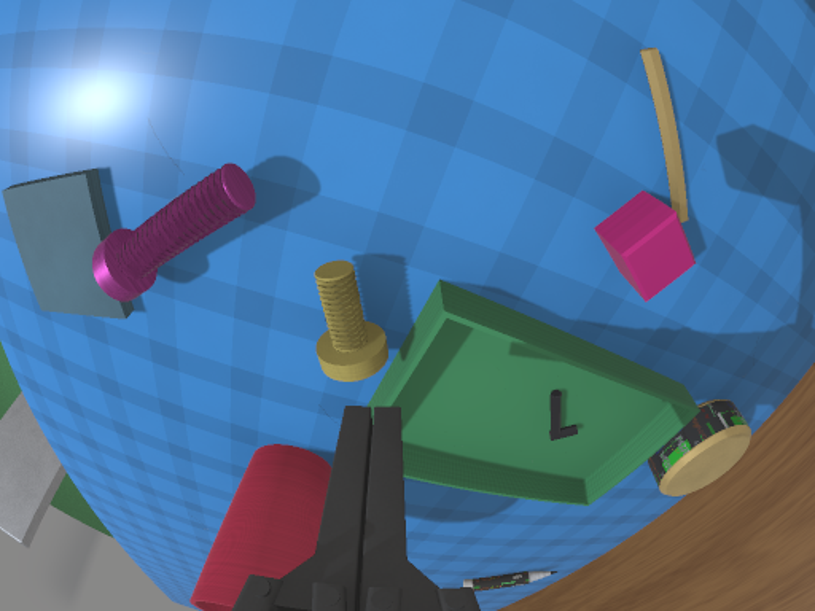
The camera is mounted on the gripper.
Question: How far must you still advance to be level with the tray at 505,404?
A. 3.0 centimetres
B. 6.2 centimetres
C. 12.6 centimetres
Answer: B.

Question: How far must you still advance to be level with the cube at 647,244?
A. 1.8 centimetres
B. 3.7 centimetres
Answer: B.

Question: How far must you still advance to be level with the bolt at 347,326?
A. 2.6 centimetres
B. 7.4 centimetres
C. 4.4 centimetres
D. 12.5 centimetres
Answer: C.

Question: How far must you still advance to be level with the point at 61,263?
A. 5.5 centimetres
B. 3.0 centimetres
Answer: A.

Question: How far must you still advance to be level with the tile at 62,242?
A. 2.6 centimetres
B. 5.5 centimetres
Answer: B.

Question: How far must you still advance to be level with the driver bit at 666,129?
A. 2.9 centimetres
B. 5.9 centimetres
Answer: B.

